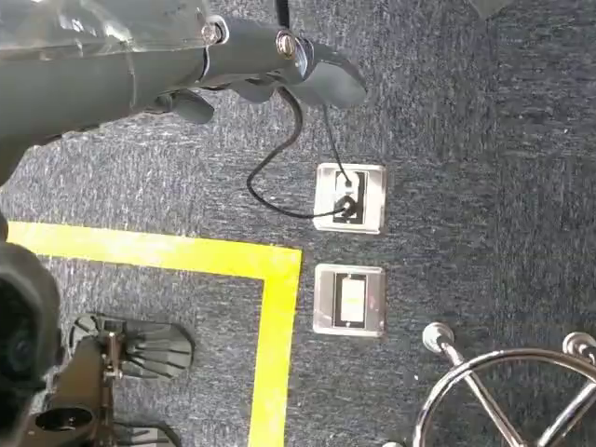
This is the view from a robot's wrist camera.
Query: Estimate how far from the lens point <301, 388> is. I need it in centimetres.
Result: 70.3 centimetres
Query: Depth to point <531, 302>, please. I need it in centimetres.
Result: 67.2 centimetres
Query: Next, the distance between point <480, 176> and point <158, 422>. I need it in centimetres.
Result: 72.1 centimetres
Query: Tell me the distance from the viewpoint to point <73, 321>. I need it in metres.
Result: 0.745 metres
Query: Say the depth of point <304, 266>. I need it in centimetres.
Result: 71.2 centimetres
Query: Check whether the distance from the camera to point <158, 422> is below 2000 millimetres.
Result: yep
